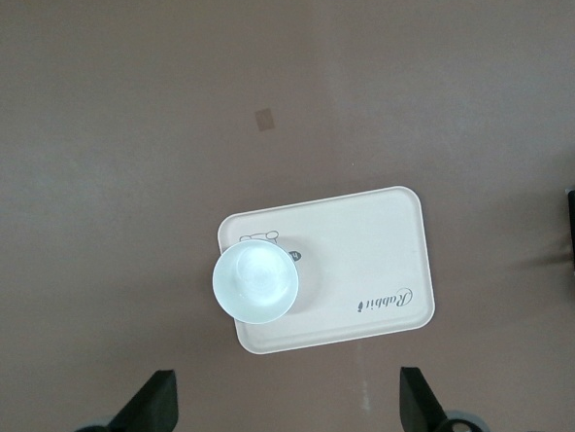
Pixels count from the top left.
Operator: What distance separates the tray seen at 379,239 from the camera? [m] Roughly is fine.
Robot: 0.57
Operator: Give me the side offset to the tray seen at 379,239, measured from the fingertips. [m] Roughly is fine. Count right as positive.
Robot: +0.11
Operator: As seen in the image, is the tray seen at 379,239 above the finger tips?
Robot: yes
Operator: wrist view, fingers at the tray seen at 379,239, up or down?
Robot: up
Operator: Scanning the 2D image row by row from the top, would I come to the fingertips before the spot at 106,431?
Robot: yes
